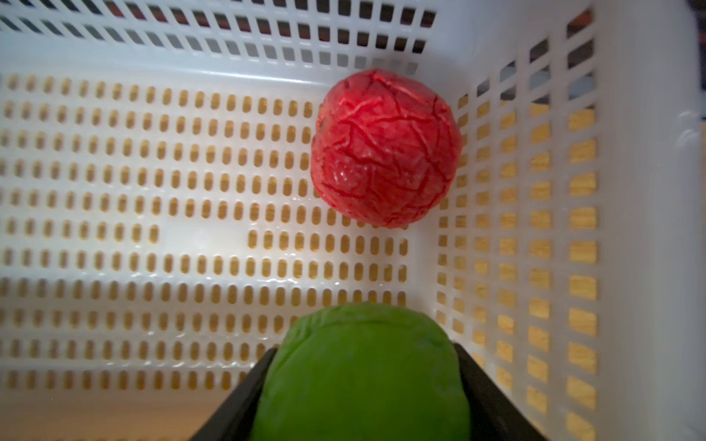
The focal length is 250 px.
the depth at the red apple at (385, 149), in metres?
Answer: 0.092 m.
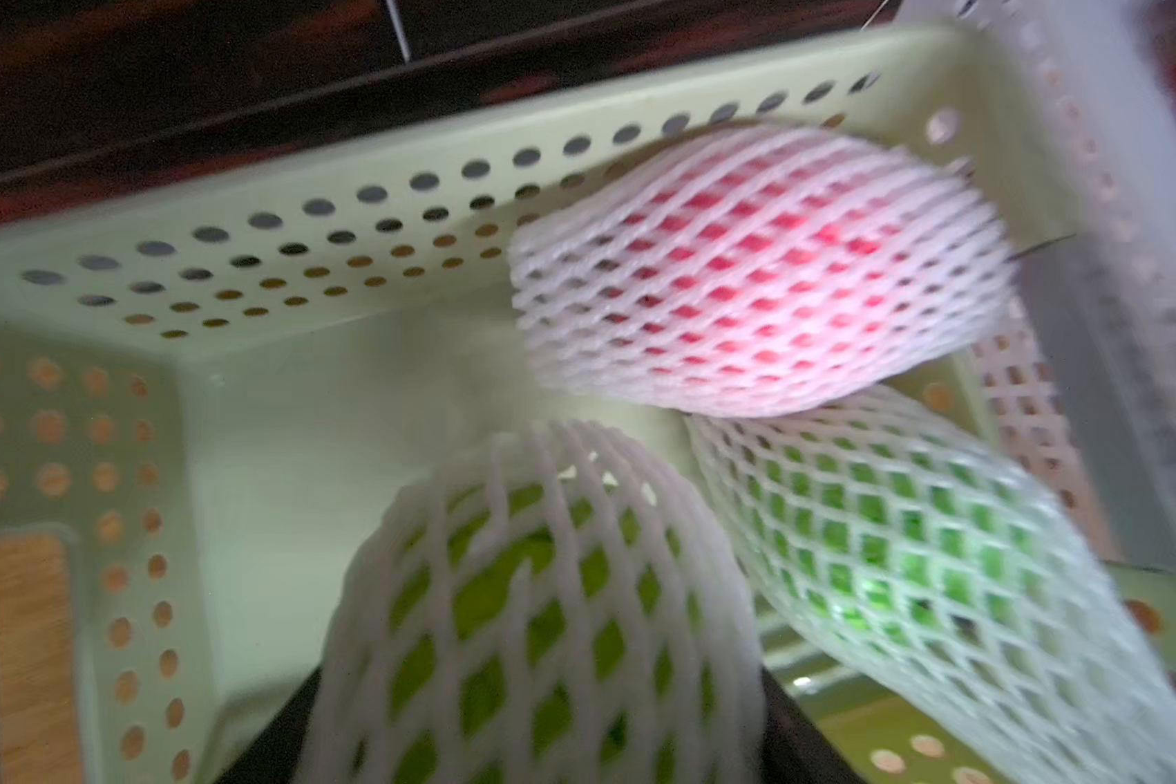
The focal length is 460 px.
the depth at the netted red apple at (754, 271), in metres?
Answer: 0.114 m.
